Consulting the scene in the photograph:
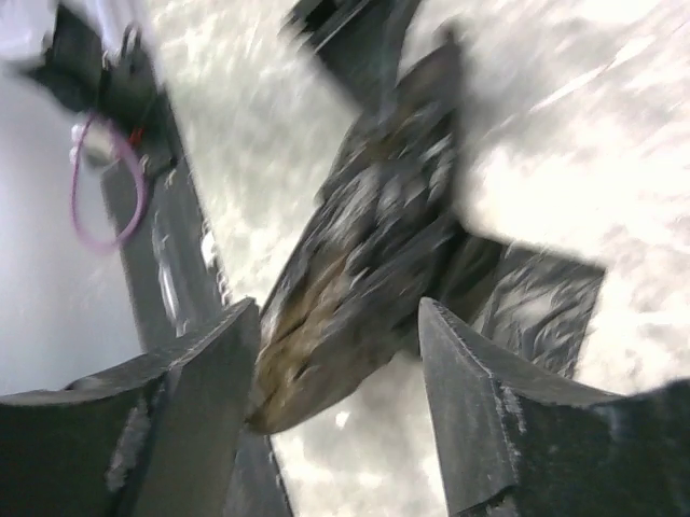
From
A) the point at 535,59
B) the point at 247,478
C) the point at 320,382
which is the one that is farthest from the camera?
the point at 247,478

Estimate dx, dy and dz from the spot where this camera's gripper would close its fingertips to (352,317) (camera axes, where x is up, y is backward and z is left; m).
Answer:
(-0.021, -0.125, -0.005)

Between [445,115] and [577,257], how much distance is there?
151 millimetres

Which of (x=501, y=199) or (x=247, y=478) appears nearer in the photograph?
(x=501, y=199)

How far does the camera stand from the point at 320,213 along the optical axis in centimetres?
31.6

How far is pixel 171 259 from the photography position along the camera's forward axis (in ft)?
1.528

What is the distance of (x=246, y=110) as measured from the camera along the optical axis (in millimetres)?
470

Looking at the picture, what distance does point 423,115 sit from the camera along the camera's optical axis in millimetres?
326

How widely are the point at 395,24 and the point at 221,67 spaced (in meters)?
0.300

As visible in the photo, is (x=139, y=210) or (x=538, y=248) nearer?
(x=538, y=248)

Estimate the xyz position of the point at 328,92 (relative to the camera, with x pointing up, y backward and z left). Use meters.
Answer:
(0.169, -0.434, 0.025)

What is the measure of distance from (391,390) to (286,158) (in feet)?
0.823

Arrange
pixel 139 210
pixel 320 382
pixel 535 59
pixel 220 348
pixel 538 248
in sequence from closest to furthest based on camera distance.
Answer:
pixel 220 348
pixel 320 382
pixel 538 248
pixel 535 59
pixel 139 210

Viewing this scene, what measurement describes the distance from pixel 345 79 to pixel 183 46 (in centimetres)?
33.9

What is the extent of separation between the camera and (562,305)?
1.052 feet

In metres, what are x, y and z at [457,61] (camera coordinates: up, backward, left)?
(0.165, -0.357, -0.089)

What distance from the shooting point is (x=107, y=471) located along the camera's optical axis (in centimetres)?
6.2

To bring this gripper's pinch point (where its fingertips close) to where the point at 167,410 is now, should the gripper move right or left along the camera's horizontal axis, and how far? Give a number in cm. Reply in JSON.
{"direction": "left", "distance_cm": 2.9}

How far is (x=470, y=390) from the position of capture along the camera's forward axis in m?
0.085

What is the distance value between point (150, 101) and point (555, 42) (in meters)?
0.448

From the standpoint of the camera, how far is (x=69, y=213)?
54.4 centimetres

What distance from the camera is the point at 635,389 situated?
294 millimetres

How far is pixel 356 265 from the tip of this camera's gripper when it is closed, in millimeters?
135

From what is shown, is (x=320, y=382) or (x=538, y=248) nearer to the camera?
(x=320, y=382)

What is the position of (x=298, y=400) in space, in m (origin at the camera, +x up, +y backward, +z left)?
(-0.088, -0.257, 0.033)

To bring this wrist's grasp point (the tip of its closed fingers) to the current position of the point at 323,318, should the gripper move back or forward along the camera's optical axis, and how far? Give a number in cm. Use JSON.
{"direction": "forward", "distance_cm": 12.2}

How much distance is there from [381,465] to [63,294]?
0.439 meters
